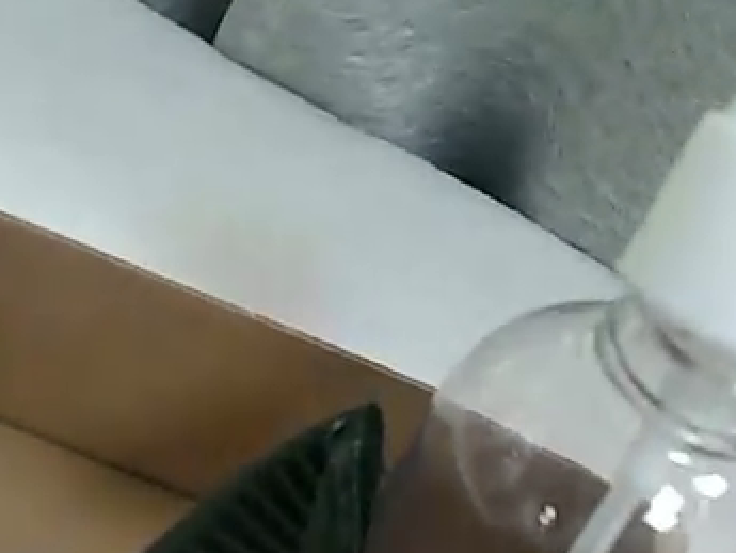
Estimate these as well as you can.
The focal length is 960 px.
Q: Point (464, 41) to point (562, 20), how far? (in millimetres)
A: Best guess: 33 millimetres.
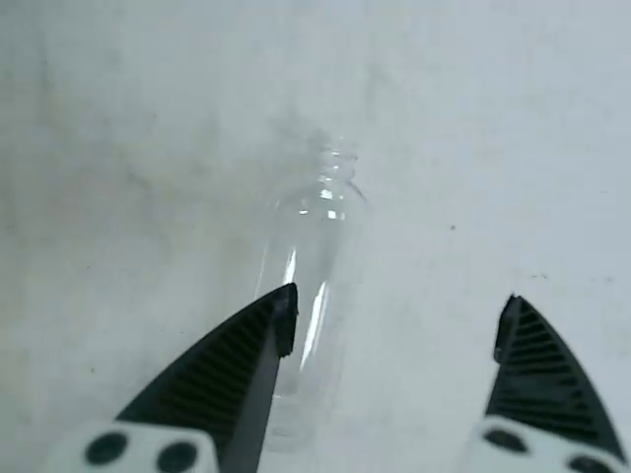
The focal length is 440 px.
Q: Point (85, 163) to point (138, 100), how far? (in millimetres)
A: Best guess: 36 millimetres.
